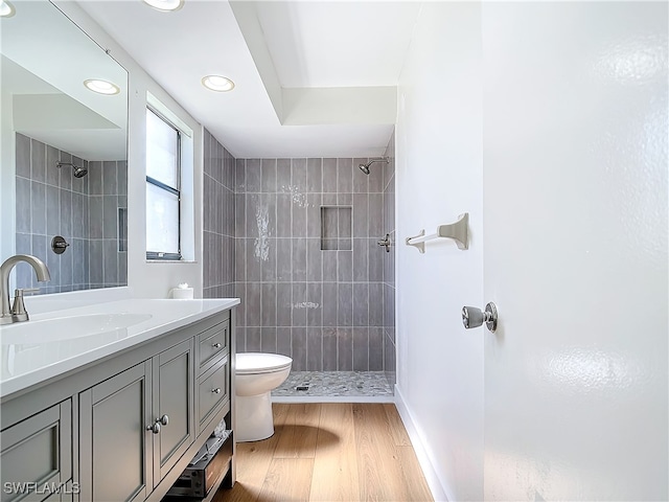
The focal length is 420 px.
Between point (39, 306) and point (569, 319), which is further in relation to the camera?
point (39, 306)

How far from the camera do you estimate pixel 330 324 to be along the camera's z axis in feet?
12.9

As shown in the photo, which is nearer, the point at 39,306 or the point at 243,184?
the point at 39,306

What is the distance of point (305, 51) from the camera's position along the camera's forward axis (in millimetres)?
2443

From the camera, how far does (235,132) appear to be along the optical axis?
3.09 m

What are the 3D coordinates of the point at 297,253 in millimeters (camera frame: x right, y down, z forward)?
(-344, 24, 3924)

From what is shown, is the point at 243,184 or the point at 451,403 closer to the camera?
the point at 451,403

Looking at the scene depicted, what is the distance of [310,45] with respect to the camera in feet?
7.78

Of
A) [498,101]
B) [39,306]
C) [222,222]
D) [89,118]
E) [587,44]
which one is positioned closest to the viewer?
[587,44]

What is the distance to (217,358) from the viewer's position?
170 centimetres

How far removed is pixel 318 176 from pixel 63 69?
254 centimetres

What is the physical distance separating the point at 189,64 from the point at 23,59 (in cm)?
79

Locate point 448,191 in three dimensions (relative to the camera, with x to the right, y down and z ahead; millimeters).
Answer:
(420, -217, 1554)

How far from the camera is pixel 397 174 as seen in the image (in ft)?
9.49

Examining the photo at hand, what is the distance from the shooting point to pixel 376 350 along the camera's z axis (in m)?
3.88

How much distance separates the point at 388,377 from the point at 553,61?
3.18 metres

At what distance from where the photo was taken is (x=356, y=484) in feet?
6.34

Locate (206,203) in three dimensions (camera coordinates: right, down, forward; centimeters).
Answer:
(-92, -34, 304)

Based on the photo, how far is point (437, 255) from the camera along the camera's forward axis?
1.74m

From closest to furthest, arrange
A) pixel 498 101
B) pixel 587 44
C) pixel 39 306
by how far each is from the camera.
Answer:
1. pixel 587 44
2. pixel 498 101
3. pixel 39 306

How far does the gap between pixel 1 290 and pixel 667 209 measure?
143 cm

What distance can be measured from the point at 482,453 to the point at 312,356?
2805 millimetres

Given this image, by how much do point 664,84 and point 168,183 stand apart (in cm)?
261
